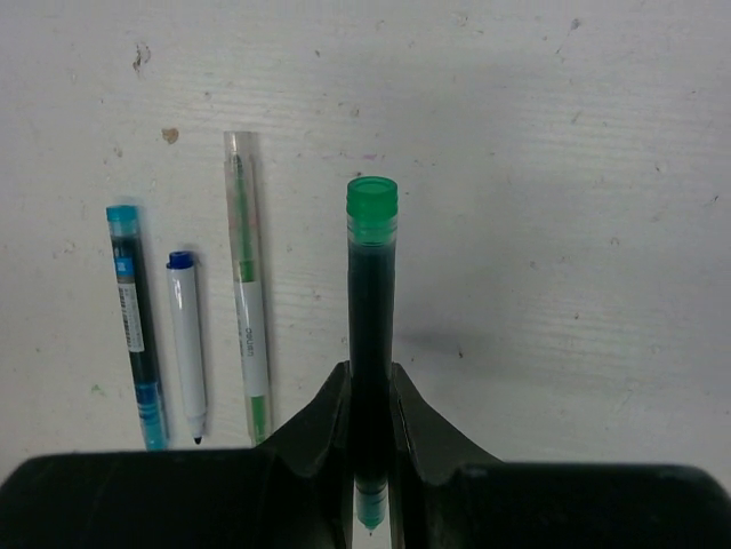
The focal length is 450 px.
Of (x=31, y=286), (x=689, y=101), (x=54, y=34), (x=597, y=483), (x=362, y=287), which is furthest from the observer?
(x=31, y=286)

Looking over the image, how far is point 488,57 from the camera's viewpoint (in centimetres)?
13.5

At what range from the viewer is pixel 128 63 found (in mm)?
156

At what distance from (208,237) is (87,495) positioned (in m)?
0.143

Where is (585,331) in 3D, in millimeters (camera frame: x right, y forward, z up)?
(73, 155, -17)

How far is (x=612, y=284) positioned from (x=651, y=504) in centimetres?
12.7

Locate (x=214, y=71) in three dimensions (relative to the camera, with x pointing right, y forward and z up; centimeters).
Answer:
(-5.4, 15.1, 7.1)

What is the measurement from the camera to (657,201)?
0.138m

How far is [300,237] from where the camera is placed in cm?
16.4

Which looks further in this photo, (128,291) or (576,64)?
(128,291)

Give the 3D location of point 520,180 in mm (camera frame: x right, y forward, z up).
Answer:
(47, 144, 33)

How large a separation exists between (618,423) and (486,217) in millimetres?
91

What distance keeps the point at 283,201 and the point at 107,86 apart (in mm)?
76

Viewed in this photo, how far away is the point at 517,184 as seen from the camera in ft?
0.474

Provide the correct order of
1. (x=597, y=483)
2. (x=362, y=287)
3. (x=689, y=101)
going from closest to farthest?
(x=597, y=483) → (x=362, y=287) → (x=689, y=101)

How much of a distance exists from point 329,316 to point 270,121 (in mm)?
73

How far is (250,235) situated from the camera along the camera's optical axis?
0.165 metres

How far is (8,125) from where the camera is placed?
0.566 feet

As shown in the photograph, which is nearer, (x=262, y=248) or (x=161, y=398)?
(x=262, y=248)

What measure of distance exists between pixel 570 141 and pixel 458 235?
4.5cm

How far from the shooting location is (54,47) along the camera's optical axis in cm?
15.9

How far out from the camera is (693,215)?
0.451ft

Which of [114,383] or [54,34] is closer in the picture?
[54,34]
